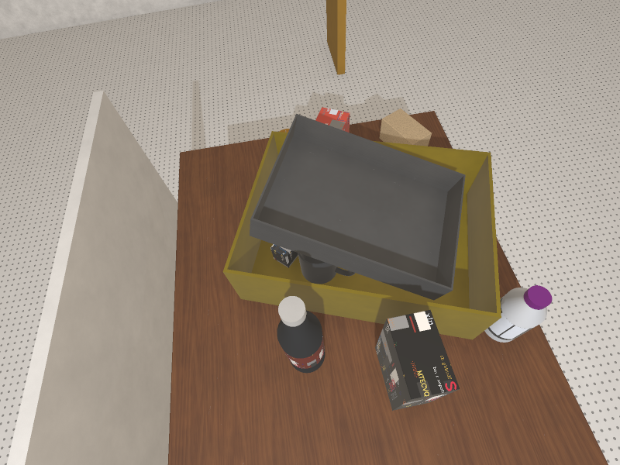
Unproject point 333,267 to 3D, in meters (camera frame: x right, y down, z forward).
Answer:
(0.041, 0.061, 0.621)

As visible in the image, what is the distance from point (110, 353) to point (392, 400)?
1.458ft

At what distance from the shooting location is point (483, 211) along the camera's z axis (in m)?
0.606

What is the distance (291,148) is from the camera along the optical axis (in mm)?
635

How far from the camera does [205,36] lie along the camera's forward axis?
217.7cm

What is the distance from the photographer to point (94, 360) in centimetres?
53.1

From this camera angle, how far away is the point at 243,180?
2.596ft

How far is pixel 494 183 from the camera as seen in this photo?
1.496 meters

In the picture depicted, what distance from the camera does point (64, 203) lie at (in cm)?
159.2

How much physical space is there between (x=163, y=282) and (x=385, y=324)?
56.7 cm

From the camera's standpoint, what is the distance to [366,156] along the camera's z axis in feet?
2.097

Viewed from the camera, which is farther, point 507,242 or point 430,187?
point 507,242

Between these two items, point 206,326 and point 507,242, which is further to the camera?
point 507,242

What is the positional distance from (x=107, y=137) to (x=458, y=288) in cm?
70.4

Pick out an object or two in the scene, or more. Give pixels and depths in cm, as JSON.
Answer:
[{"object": "box", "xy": [404, 129], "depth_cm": 75.6}, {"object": "bottle", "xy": [300, 335], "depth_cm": 43.5}, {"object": "bin", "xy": [363, 208], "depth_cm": 60.8}]

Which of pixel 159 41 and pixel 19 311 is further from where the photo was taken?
pixel 159 41

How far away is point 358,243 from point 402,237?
79 mm

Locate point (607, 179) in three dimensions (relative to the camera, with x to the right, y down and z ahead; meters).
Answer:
(1.217, -0.217, 1.469)
